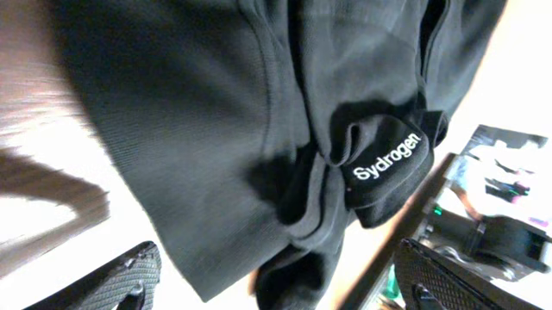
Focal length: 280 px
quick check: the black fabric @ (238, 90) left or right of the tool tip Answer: Left.
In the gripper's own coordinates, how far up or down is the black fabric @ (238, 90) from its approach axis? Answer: Up: 1.8 in.
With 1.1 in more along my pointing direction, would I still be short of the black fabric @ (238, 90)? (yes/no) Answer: Yes.
